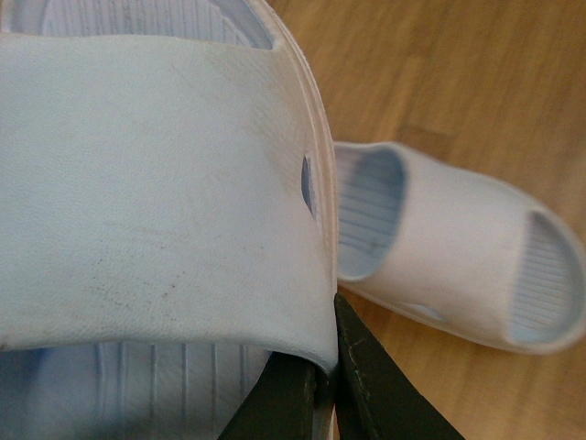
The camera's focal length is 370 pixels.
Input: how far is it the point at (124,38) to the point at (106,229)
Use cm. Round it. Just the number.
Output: 5
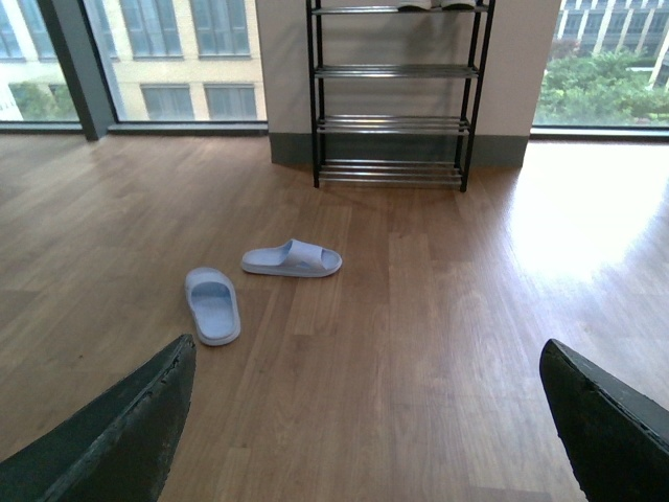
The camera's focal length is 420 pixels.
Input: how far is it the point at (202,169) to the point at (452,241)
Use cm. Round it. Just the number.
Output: 97
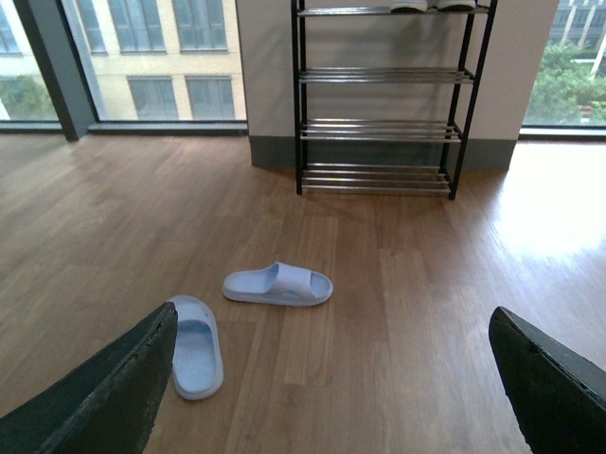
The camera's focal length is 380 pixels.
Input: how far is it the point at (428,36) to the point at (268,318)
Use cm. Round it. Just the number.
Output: 95
